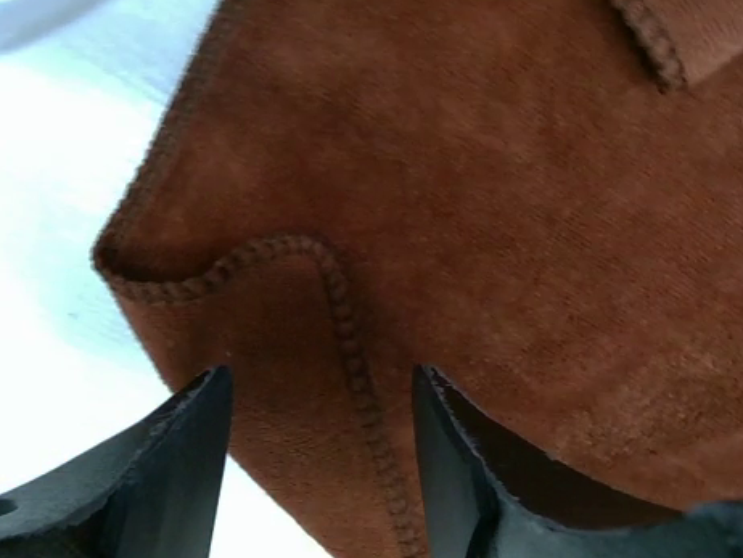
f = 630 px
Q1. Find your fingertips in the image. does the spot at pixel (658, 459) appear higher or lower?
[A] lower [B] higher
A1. A

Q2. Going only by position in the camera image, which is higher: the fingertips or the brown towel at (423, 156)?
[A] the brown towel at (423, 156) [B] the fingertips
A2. A

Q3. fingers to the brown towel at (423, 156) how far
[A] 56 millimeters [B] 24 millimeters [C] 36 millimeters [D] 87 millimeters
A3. A

